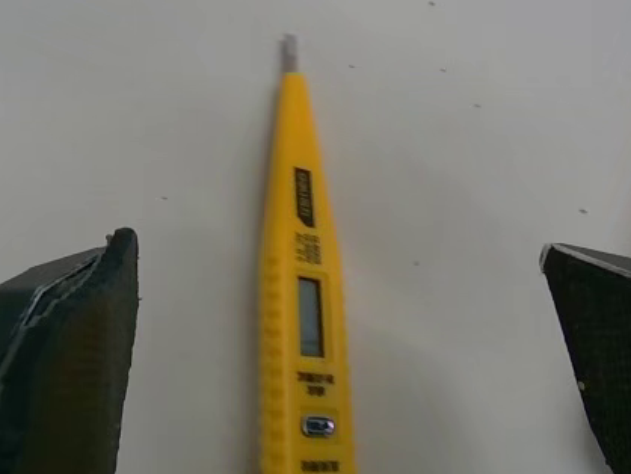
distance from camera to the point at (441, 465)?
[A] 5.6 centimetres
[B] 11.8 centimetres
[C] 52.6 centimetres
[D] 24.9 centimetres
B
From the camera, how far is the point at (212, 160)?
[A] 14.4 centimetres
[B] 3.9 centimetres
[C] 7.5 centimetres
A
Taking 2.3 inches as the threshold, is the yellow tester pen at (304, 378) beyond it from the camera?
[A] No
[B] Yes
B
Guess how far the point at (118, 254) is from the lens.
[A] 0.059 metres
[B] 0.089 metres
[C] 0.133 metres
B
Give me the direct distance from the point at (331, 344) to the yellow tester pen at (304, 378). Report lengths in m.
0.009 metres
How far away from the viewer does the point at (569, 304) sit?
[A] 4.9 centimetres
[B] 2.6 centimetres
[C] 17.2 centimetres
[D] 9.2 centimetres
D
